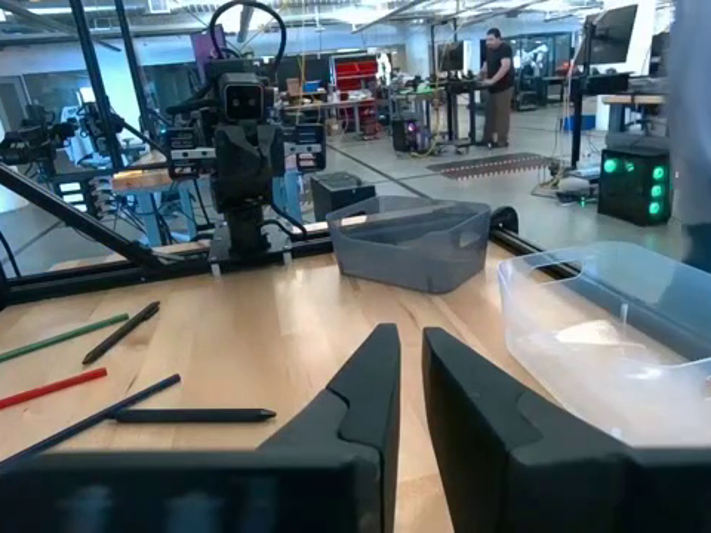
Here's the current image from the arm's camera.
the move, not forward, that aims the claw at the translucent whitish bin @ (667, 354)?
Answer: Right 244 mm, then down 163 mm.
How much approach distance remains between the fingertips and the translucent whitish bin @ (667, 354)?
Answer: 261 mm.
